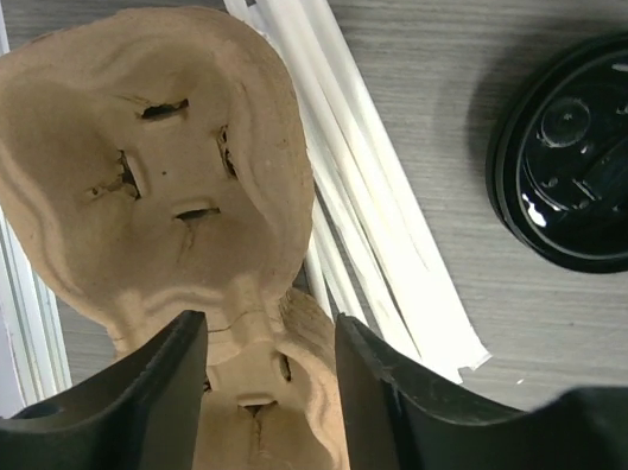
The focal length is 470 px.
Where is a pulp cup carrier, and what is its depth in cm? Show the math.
Position in the image: (137, 156)
Endpoints: (53, 293), (308, 241)
Span in pixels = √((308 - 53)² + (293 - 241)²) = 260 px
True span ≈ 9.4 cm
Depth = focal length × true span / span in pixels = 470 × 9.4 / 260 = 17.0 cm
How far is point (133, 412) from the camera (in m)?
0.075
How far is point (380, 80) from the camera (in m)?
0.200
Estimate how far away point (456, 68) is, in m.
0.195
